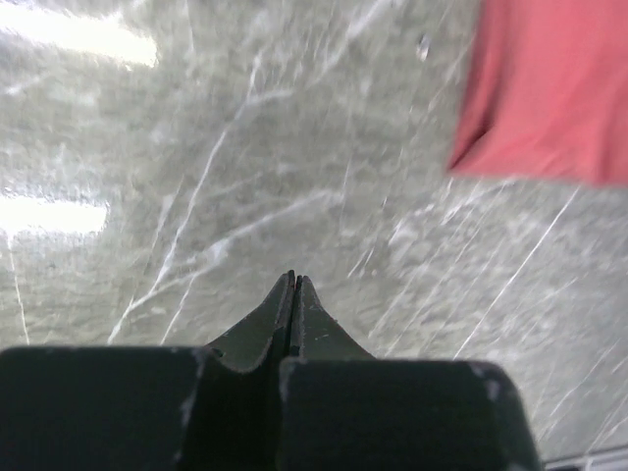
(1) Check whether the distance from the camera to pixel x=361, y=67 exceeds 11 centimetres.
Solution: Yes.
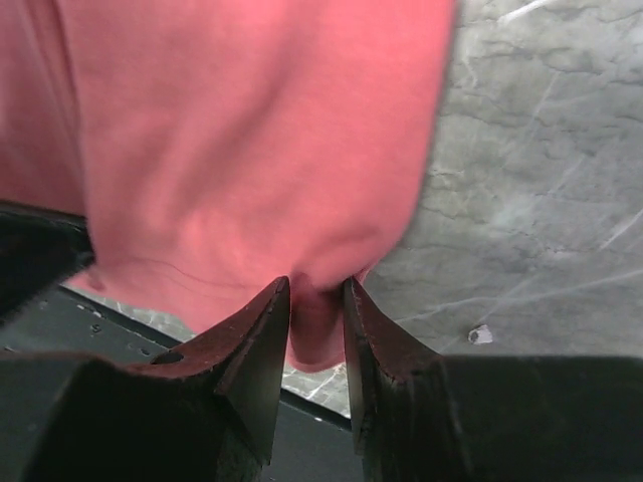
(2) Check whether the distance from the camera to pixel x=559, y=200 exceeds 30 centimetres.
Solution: No.
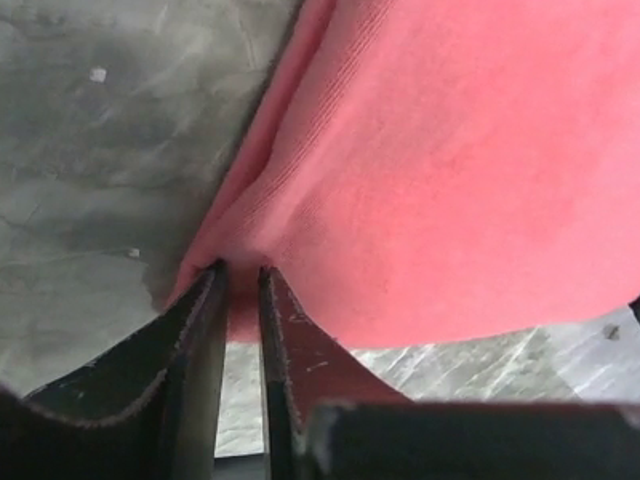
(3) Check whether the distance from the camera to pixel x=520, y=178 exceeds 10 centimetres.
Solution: Yes.
